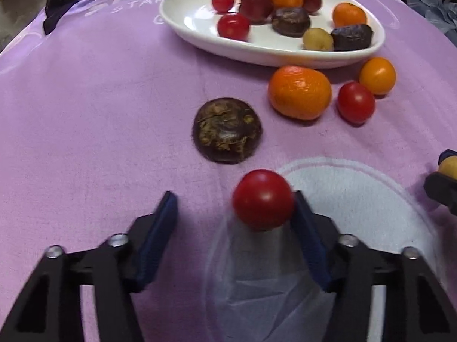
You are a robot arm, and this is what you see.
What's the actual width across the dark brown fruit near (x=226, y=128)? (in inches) 1.6 in
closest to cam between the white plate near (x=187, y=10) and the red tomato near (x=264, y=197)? the red tomato
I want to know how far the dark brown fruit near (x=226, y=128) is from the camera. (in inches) 5.1 in
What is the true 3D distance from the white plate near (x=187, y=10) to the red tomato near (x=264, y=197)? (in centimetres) 24.2 cm
